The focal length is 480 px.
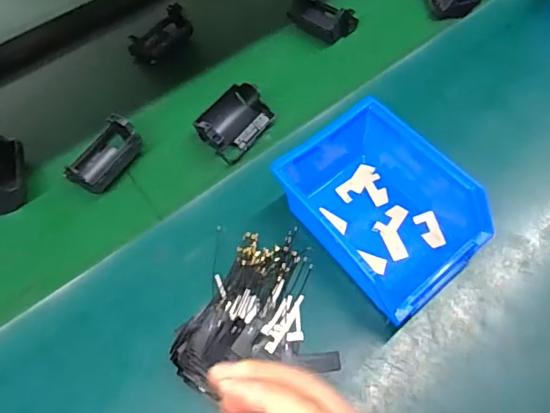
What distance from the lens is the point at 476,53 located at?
1.614ft

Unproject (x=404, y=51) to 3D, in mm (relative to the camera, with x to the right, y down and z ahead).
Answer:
(144, -172, 505)

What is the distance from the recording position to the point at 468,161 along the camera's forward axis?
1.495ft

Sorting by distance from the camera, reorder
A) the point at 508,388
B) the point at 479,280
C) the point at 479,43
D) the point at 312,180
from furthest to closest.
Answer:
1. the point at 479,43
2. the point at 312,180
3. the point at 479,280
4. the point at 508,388

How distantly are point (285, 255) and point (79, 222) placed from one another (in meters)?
0.208

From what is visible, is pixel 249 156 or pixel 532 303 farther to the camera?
pixel 249 156

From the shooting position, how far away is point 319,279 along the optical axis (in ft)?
1.305

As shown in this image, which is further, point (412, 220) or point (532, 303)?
point (412, 220)

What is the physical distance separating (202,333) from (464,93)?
34.4 centimetres

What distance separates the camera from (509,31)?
0.497 m

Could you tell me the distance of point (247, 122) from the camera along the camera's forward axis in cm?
48.0

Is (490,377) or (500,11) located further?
(500,11)

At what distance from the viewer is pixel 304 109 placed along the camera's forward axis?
49.3 cm

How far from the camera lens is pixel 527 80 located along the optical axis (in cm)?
47.3

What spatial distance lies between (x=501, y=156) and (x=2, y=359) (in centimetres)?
45.2

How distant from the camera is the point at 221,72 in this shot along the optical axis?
1.745 feet

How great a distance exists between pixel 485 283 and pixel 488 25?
29.4 cm

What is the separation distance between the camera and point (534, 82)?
1.545 ft

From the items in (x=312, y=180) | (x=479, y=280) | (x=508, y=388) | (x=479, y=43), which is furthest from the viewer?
(x=479, y=43)

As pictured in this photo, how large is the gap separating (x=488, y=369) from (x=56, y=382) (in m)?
0.309

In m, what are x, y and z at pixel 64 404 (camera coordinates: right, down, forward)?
(-0.148, 0.137, 0.369)

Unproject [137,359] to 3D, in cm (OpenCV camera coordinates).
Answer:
(-10.2, 11.2, 38.6)

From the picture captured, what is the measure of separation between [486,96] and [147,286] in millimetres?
371
